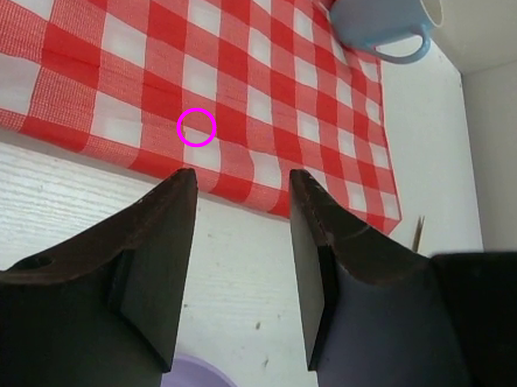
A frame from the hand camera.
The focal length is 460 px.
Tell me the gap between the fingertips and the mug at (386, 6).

Around 37.0 cm

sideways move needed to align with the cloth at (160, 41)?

6.4 cm left

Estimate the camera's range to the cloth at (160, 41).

Around 30.2 cm

